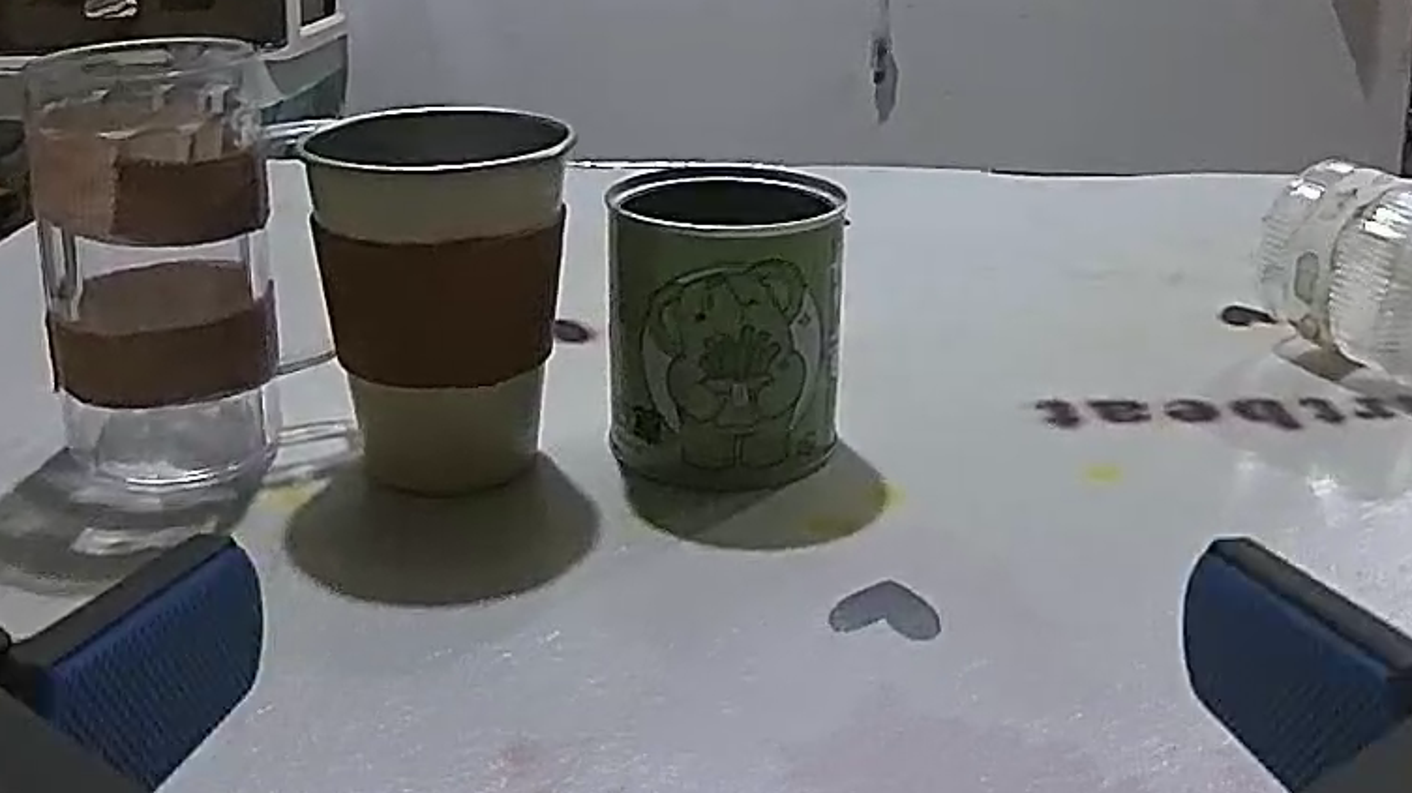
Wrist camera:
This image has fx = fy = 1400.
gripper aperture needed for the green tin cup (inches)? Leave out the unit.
2.7
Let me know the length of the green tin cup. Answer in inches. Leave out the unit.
4.1
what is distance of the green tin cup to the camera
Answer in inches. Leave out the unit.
15.6
